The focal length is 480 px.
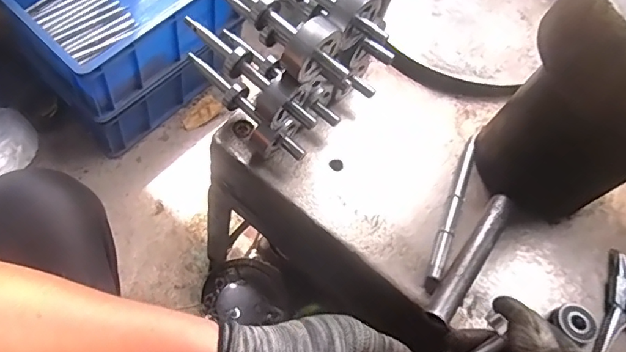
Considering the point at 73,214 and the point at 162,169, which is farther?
the point at 162,169

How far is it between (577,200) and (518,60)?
0.166m

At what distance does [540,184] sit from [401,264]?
0.141 m

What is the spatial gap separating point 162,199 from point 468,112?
1.906 feet

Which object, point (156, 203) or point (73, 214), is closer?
point (73, 214)

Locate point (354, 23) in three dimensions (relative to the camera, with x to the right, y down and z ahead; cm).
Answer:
(3.2, -12.9, 41.3)

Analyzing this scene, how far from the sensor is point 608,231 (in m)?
0.525

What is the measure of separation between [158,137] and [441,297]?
0.692 m

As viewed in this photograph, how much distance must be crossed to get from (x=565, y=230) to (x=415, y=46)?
234 mm

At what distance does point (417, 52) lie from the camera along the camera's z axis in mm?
562

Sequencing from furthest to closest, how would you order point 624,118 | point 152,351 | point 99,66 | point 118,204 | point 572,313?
point 118,204 → point 99,66 → point 572,313 → point 624,118 → point 152,351

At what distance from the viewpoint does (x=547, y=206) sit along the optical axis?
0.505 m

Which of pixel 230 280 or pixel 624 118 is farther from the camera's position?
pixel 230 280

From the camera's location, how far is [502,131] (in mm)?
494

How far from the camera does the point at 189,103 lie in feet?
3.264

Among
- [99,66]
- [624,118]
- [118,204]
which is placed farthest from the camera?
[118,204]

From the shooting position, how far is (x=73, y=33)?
2.700ft

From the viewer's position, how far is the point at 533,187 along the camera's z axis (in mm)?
485

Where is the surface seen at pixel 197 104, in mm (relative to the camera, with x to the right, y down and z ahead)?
(-250, -152, 989)

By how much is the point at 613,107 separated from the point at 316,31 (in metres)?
0.207

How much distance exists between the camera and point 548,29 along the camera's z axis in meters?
0.399

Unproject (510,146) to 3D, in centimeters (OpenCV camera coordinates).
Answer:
(17.1, -2.8, 47.8)

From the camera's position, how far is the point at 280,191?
1.560 feet
